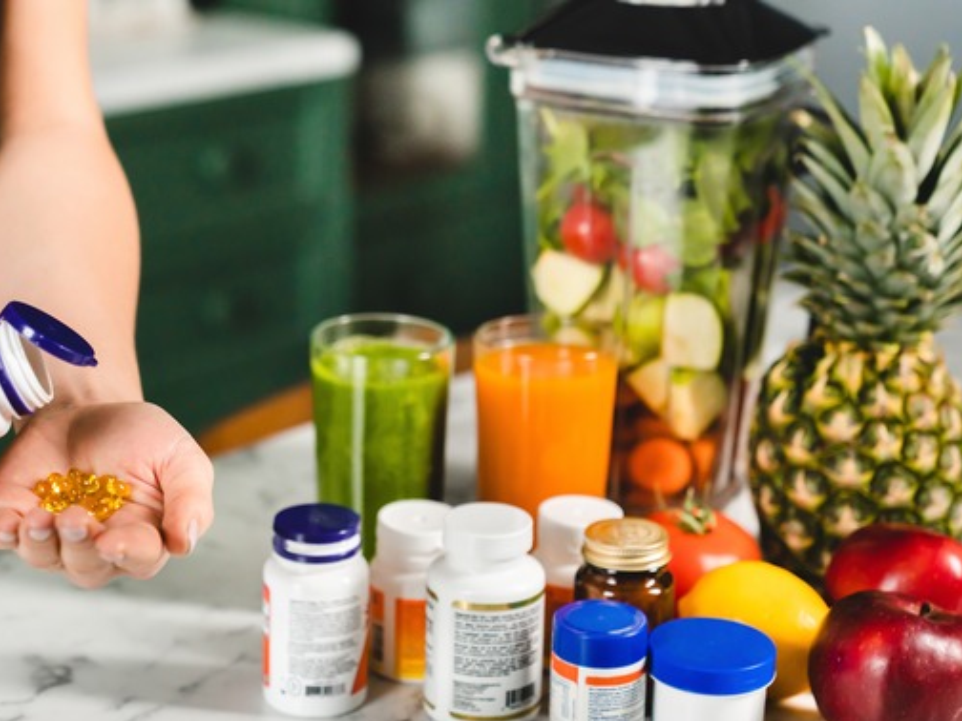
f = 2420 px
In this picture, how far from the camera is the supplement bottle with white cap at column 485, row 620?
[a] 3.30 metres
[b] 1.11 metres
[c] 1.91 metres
b
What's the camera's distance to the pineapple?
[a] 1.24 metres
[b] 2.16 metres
a
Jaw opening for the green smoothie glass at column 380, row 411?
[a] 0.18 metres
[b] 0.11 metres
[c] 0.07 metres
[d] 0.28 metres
c
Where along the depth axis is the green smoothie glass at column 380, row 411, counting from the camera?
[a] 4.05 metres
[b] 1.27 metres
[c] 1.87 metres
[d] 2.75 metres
b
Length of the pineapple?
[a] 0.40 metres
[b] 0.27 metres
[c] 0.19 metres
b
